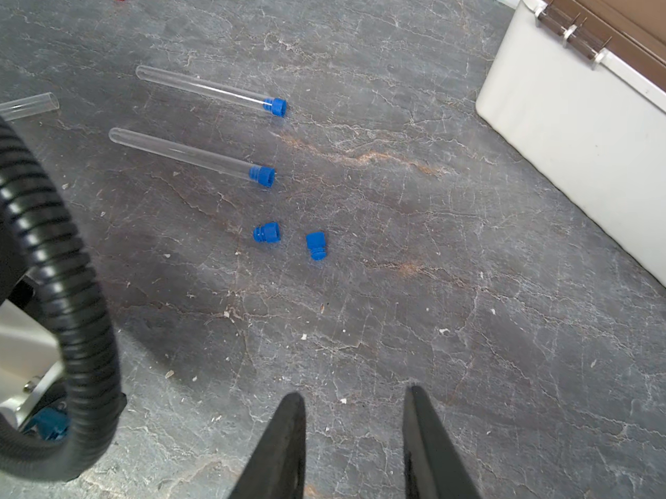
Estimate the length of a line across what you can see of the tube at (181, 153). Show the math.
True size: about 17.0 cm
Endpoints: (109, 134), (274, 178)
Size in pixels = sqrt((274 - 109)^2 + (178 - 134)^2) = 171 px
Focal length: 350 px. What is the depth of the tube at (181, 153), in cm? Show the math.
Depth = focal length * true size / size in pixels = 350 * 17.0 / 171 = 34.8 cm
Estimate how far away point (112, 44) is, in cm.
39.3
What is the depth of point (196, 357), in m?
0.270
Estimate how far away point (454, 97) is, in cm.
40.0
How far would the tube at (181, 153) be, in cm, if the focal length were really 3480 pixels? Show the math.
Depth = focal length * true size / size in pixels = 3480 * 17.0 / 171 = 346.0 cm
